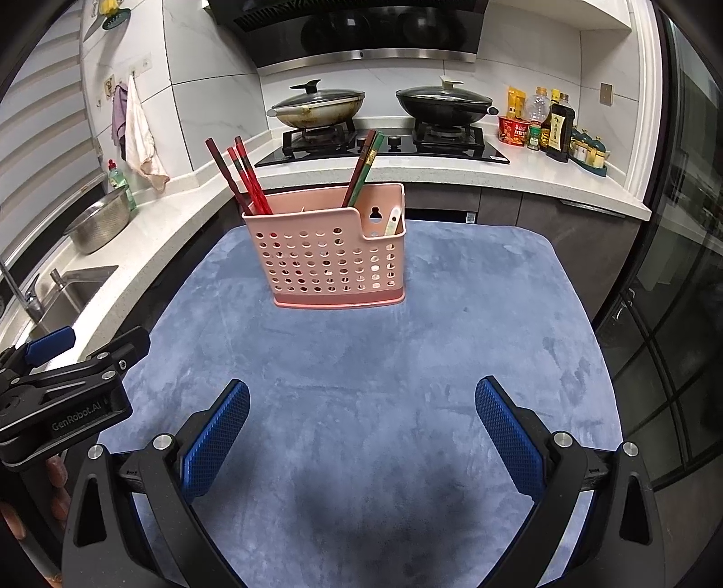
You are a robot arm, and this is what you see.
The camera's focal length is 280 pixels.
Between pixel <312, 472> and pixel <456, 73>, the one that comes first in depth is pixel <312, 472>.
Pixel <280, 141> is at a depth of 1015 millimeters.
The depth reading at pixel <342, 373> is 307 millimeters.
